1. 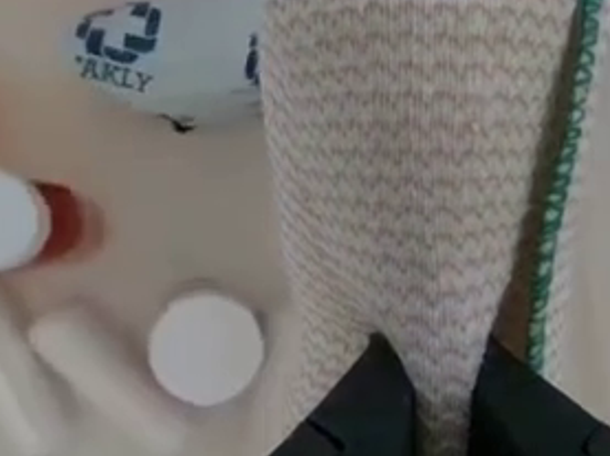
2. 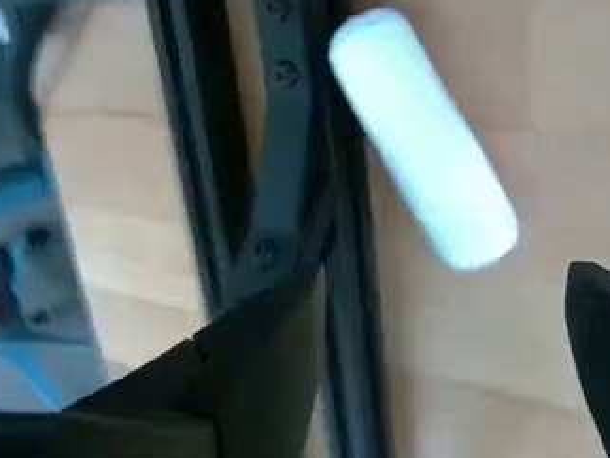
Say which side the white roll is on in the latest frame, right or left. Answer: Right
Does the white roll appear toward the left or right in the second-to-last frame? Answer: Left
